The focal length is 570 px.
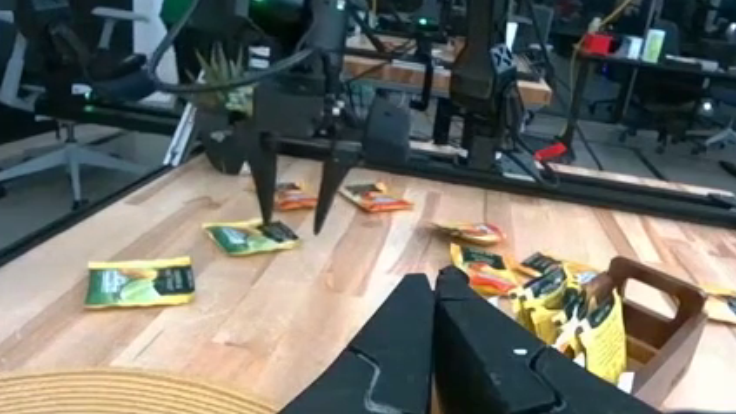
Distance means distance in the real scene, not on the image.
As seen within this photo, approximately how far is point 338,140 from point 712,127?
15.843ft

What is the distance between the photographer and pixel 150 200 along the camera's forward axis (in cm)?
59.3

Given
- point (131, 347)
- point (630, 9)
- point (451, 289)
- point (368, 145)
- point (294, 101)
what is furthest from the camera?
point (630, 9)

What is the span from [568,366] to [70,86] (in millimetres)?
905

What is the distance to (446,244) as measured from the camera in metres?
0.571

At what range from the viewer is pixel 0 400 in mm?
315

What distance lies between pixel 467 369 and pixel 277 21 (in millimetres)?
404

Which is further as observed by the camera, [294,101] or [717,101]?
[717,101]

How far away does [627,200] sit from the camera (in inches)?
29.01

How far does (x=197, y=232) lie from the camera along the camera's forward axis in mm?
535

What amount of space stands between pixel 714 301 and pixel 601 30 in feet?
12.252

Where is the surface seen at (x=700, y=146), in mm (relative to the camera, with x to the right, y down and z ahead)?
(2807, -507, 4679)

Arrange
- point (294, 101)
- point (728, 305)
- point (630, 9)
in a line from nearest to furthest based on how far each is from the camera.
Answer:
1. point (294, 101)
2. point (728, 305)
3. point (630, 9)

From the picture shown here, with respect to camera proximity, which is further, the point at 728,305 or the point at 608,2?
the point at 608,2

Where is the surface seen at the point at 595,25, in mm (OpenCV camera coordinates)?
(1544, -1231, 3782)

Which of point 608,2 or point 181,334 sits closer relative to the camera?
point 181,334

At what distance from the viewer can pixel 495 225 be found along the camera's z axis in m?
0.636

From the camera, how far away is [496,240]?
0.579 metres

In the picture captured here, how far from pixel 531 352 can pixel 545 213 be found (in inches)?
25.57

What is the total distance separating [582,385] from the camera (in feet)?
0.211

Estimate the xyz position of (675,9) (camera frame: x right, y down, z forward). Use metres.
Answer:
(2.256, -1.446, 4.058)

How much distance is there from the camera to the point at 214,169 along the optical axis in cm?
70.1

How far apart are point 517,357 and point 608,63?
13.928ft
